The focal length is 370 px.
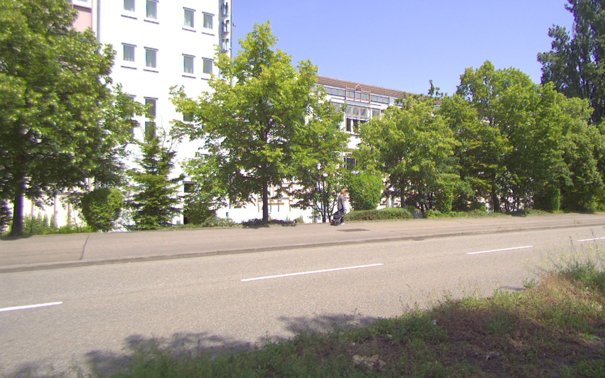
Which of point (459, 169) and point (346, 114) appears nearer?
point (459, 169)

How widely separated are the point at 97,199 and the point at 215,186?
425cm

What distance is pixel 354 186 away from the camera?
1948cm

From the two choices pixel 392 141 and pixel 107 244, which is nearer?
pixel 107 244

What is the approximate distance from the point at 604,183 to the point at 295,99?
100ft

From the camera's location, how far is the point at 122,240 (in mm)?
11431

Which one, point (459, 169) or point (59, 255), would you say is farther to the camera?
point (459, 169)

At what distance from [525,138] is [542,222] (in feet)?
27.5

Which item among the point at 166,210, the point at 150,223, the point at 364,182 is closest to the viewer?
the point at 150,223

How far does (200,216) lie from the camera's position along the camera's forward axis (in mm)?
15854

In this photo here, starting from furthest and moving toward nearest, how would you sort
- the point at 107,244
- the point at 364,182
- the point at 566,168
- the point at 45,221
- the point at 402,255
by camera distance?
the point at 566,168 → the point at 45,221 → the point at 364,182 → the point at 107,244 → the point at 402,255

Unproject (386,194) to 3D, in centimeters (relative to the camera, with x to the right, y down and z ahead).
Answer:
(607, 39, 2623)

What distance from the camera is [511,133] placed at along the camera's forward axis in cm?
2545

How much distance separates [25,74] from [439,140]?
18.3 meters

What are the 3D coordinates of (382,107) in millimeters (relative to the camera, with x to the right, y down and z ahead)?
(5709, -5585, 26024)

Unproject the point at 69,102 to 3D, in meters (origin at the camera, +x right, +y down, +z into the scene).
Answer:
(-8.91, -3.19, 14.59)

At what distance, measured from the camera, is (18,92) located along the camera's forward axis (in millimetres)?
10612

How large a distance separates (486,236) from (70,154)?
568 inches

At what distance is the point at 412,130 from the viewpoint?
20.3 metres

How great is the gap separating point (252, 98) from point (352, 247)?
7335 millimetres

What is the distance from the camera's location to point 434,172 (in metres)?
23.0

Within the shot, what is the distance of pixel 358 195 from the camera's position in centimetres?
1934

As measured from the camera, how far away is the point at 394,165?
20722mm
